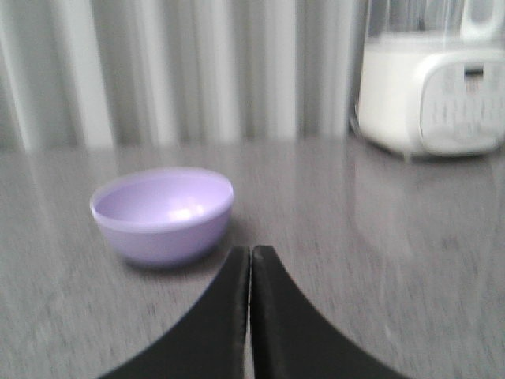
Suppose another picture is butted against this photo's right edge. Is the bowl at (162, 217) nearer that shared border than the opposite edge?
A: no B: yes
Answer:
A
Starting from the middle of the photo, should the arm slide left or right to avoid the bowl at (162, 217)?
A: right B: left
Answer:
A
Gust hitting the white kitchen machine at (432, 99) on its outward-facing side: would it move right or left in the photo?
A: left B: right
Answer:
A
